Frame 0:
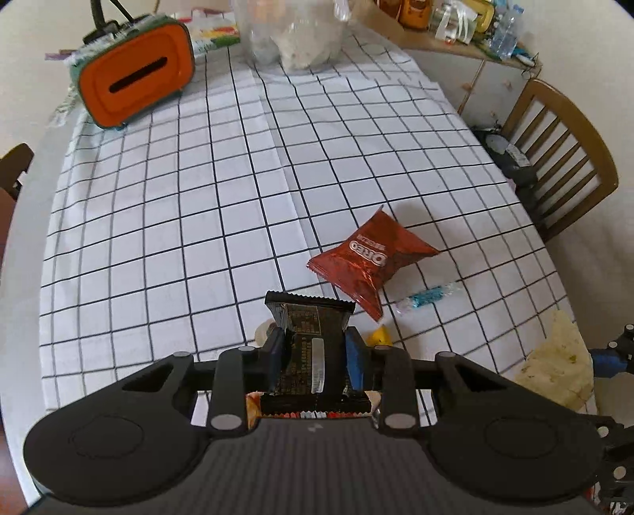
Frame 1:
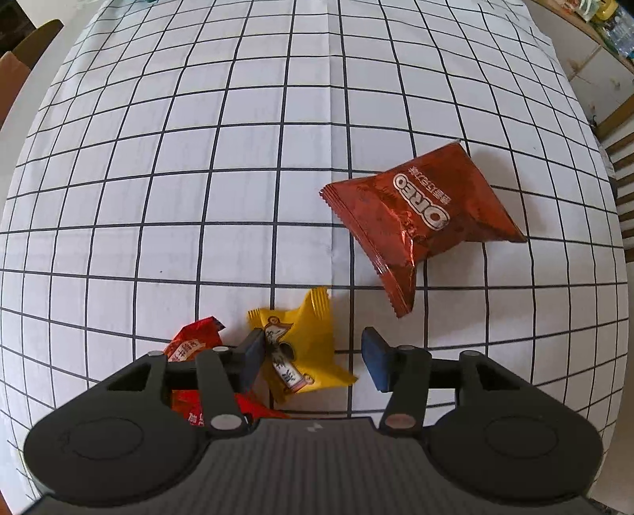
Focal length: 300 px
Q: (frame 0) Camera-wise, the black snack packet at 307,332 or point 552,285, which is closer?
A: The black snack packet at 307,332.
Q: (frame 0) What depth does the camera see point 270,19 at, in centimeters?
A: 33.8 cm.
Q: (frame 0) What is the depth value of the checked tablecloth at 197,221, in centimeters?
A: 30.8 cm.
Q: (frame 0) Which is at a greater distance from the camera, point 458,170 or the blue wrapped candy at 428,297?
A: Point 458,170.
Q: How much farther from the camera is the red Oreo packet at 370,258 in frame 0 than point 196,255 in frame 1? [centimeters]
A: 7.6 cm.
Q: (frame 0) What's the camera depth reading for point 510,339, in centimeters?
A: 27.4 cm.
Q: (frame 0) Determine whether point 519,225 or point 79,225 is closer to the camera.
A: Point 79,225.
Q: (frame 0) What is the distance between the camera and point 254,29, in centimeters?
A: 36.3 cm.
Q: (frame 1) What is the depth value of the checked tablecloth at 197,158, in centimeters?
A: 18.7 cm.
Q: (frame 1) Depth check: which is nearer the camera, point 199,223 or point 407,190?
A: Point 407,190.
